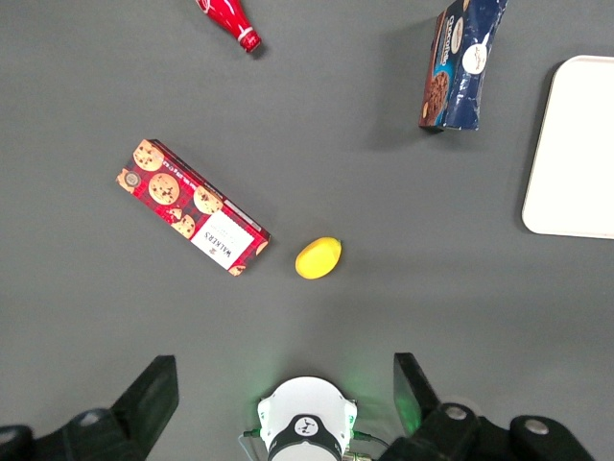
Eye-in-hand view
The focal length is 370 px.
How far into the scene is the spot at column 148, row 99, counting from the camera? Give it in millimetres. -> 507 millimetres
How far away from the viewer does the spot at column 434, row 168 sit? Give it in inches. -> 21.1 inches
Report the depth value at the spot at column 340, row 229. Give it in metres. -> 0.565 metres
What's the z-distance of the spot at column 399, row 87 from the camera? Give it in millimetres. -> 502 millimetres
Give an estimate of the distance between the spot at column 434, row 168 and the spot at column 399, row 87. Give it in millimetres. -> 123 millimetres
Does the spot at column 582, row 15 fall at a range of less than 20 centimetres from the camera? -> no
